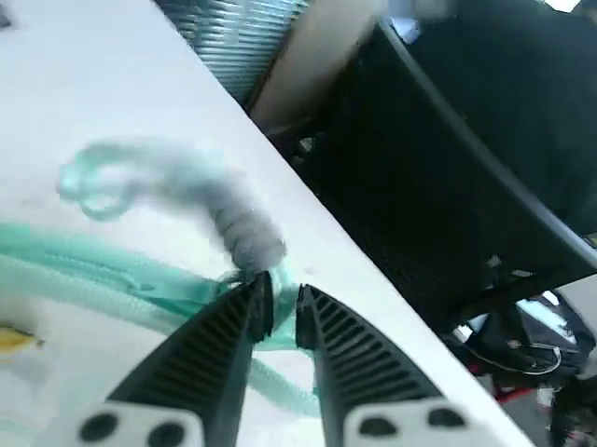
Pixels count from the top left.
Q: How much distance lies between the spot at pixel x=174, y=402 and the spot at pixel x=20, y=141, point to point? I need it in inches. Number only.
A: 13.8
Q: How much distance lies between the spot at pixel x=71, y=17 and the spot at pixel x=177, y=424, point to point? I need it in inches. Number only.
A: 20.4
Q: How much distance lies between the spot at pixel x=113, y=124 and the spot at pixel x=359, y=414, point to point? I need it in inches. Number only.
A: 16.0
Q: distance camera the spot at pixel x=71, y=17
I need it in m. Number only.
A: 0.457
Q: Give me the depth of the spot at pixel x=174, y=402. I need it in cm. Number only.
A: 8.0
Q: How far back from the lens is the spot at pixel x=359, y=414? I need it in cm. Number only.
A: 7.8
